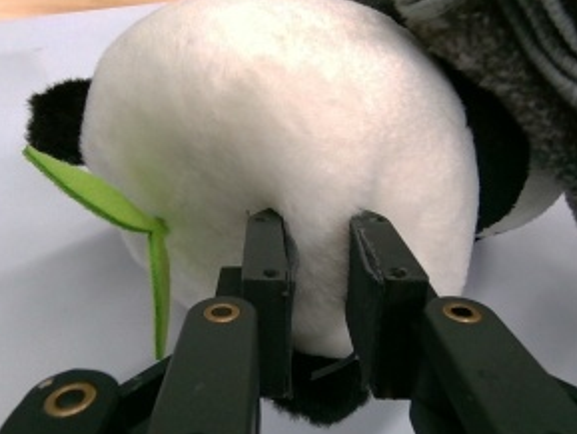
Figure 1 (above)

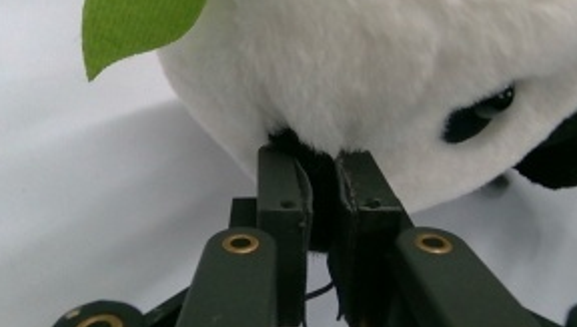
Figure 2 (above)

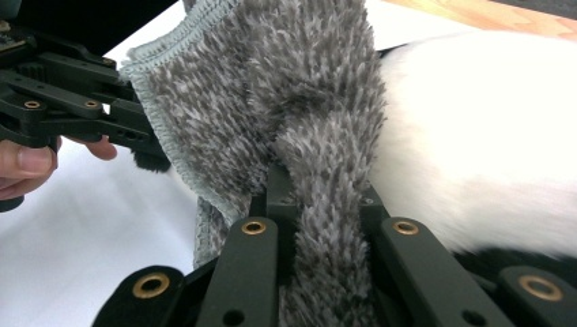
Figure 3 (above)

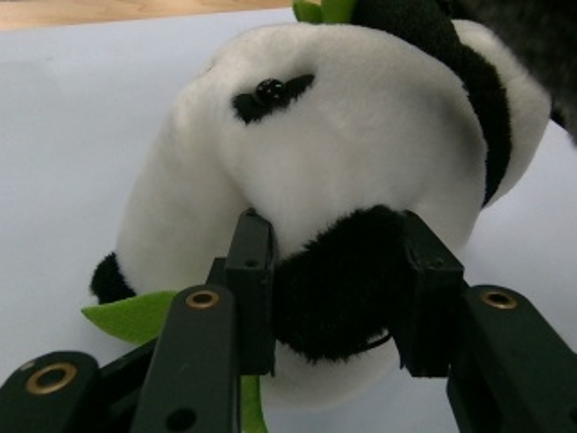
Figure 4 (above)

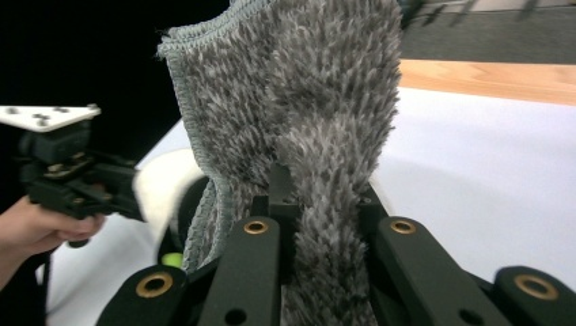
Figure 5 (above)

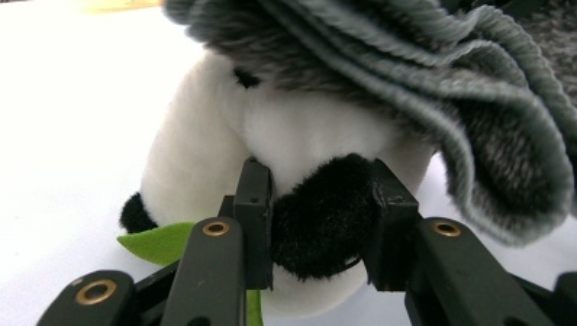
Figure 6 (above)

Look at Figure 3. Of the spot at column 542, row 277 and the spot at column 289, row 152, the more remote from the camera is the spot at column 289, row 152.
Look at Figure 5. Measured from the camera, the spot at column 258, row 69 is 116 millimetres away.
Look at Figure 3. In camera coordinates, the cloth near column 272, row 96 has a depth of 90 millimetres.
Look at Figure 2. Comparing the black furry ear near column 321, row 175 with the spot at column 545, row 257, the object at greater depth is the spot at column 545, row 257.
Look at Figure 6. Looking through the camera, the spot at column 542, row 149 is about 102 millimetres away.
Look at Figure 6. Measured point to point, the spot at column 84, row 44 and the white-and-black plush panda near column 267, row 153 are 249 millimetres apart.
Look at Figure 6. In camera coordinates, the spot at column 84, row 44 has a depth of 257 millimetres.
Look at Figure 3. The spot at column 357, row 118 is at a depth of 80 millimetres.
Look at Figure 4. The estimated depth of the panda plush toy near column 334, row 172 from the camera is 94 millimetres.
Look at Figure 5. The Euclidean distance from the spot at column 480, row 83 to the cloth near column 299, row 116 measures 330 millimetres.
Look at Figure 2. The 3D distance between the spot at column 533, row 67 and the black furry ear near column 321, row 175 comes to 65 millimetres.
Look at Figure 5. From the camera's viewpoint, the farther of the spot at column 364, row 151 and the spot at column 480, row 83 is the spot at column 480, row 83.
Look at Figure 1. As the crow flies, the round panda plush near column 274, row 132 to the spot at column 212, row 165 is 16 millimetres.
